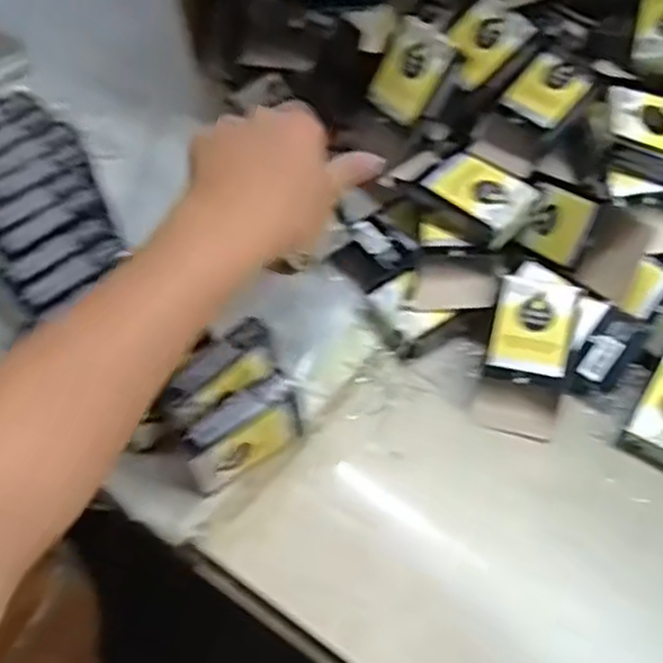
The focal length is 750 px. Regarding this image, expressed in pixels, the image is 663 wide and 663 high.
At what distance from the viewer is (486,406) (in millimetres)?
468

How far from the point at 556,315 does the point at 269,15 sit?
0.922 feet

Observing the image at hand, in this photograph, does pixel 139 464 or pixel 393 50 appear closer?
pixel 139 464

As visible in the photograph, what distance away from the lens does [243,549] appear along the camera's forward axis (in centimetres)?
44.2

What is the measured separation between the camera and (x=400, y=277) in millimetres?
520

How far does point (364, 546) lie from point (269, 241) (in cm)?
18.5

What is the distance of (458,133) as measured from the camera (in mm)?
551

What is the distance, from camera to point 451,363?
500 millimetres

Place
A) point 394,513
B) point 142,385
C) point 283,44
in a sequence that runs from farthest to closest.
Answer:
1. point 283,44
2. point 394,513
3. point 142,385

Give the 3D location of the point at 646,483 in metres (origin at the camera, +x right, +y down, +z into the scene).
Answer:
(0.199, 0.096, 0.440)

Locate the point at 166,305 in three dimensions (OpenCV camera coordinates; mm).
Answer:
(-75, -11, 375)

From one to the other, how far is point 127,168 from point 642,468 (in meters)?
0.426

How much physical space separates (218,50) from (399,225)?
17.8 cm

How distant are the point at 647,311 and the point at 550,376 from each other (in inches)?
3.61

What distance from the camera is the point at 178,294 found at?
0.380 meters

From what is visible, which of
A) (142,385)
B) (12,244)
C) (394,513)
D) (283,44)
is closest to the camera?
(142,385)

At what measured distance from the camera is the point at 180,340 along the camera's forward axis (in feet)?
1.255

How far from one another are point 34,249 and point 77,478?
204 mm

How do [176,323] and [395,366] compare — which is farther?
[395,366]

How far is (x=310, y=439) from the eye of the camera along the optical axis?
0.476m

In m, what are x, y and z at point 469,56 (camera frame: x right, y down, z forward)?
(0.098, -0.189, 0.526)

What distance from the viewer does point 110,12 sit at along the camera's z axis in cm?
81.5

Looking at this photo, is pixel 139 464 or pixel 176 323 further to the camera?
pixel 139 464
